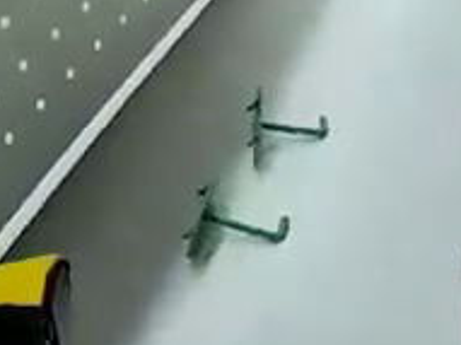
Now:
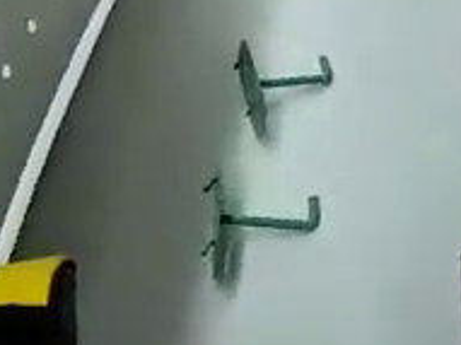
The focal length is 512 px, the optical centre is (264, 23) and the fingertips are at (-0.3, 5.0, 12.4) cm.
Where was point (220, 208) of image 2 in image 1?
[207, 208]
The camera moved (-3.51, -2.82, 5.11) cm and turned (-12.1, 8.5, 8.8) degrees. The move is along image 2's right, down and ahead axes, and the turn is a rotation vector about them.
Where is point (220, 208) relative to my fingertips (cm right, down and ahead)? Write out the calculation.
In image 1: (207, 208)
Lens distortion: noticeable, but triangulation still works here
Corrected for the turn = (207, 208) rotated by (12.1, -8.5, -8.8) degrees = (154, 108)
Disparity in y = 108 - 208 = -100 px
Pixels from centre = 108 - 23 = 85 px
Depth = (focal length * move down - pixels from centre * move ahead) / disparity = (512 * (-2.82) - 85 * 5.11) / (-100) = (-1443.84 - 434.35) / (-100) = -1878.19 / (-100) = 18.8 cm
Right of the camera ≈ -1.7 cm
Down from the camera ≈ 7.1 cm
From the fingertips = (right, down, depth) - fingertips = (-1.7, 7.1, 18.8) - (-0.3, 5.0, 12.4) = (-1.4, 2.1, 6.4) cm
Between the fingers? no
